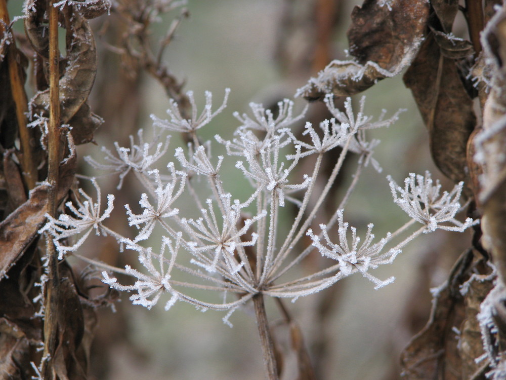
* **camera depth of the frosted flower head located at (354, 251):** 14.6 centimetres
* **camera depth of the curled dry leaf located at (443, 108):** 17.5 centimetres
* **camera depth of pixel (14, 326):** 16.7 centimetres
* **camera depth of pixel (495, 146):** 12.2 centimetres
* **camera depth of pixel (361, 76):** 16.7 centimetres
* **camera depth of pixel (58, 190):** 15.9 centimetres
